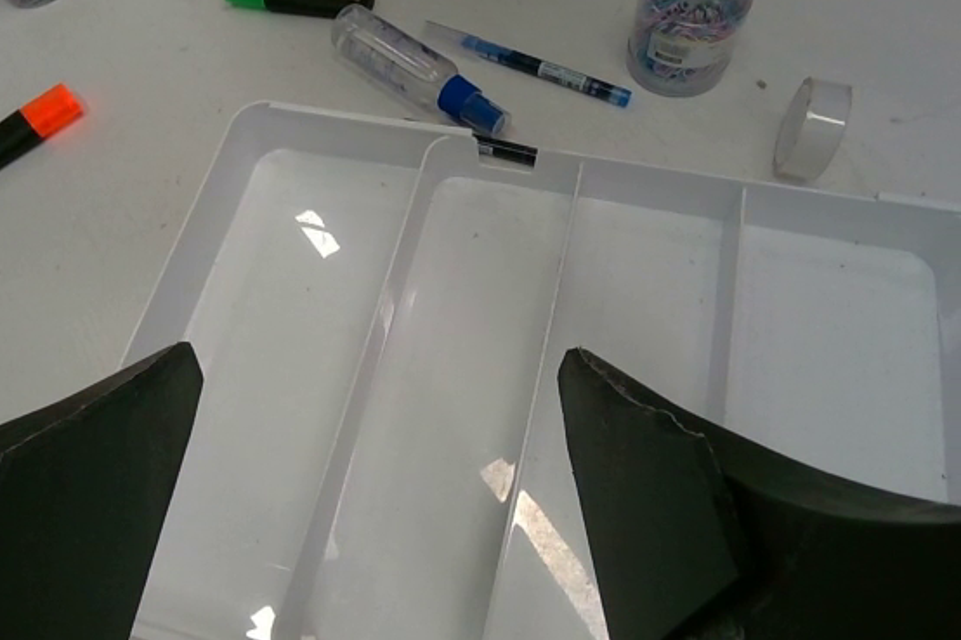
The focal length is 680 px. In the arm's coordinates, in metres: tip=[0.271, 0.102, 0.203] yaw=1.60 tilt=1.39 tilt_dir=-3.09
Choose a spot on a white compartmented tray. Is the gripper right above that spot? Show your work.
White compartmented tray: at (380, 288)
Going straight down, the gripper lands at: (426, 518)
Error right in the picture ≈ -0.025 m
Error up in the picture ≈ 0.120 m
Picture right, in the arm's axes = (cos(yaw), sin(yaw)) = (cos(1.60), sin(1.60)) = (-0.029, 1.000)
Picture up, in the arm's axes = (-sin(yaw), cos(yaw)) = (-1.000, -0.029)
Move = error right × picture right + error up × picture up = -0.025 × (-0.029, 1.000) + 0.120 × (-1.000, -0.029) = (-0.119, -0.028) m
Goal = tip + move = (0.271, 0.102) + (-0.119, -0.028) = (0.152, 0.074) m
Distance to move = √((-0.119)² + (-0.028)²) = 0.122 m
Lined up (within 0.02 m)? 0.122 ≥ 0.02, so no
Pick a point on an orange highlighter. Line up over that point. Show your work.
Orange highlighter: at (56, 106)
Going straight down, the gripper lands at: (426, 518)
Error right in the picture ≈ -0.242 m
Error up in the picture ≈ 0.256 m
Picture right, in the arm's axes = (cos(yaw), sin(yaw)) = (cos(1.60), sin(1.60)) = (-0.029, 1.000)
Picture up, in the arm's axes = (-sin(yaw), cos(yaw)) = (-1.000, -0.029)
Move = error right × picture right + error up × picture up = -0.242 × (-0.029, 1.000) + 0.256 × (-1.000, -0.029) = (-0.249, -0.249) m
Goal = tip + move = (0.271, 0.102) + (-0.249, -0.249) = (0.022, -0.147) m
Distance to move = √((-0.249)² + (-0.249)²) = 0.352 m
Already lined up (within 0.02 m)? 0.352 ≥ 0.02, so no
